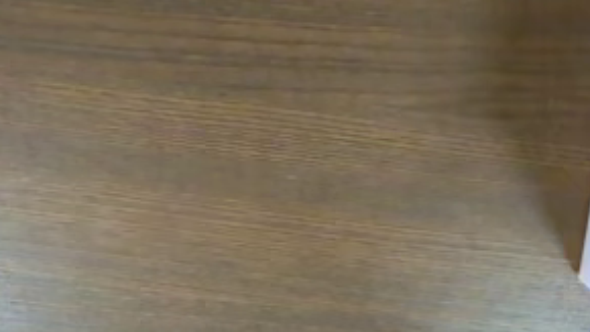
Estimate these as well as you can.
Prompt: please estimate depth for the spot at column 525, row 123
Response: 0.303 m

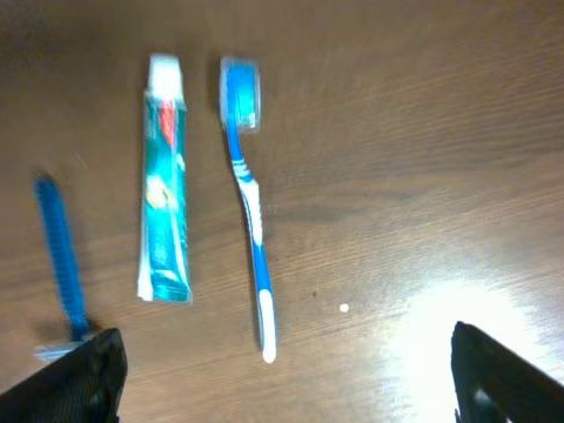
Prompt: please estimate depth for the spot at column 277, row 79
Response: 0.237 m

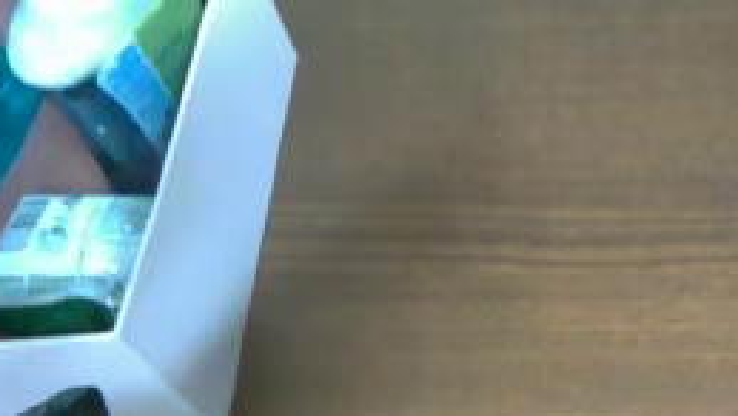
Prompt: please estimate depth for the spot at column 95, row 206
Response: 0.414 m

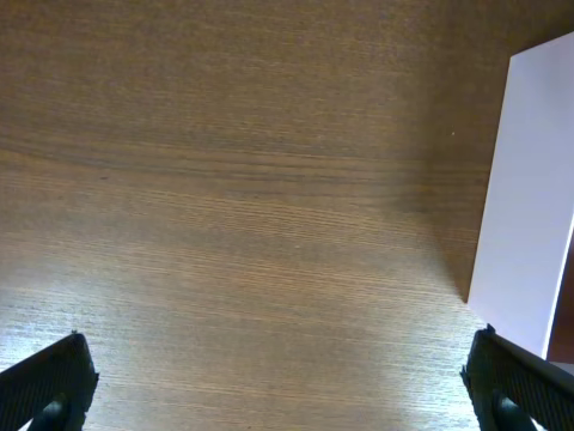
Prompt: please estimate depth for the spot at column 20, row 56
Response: 0.281 m

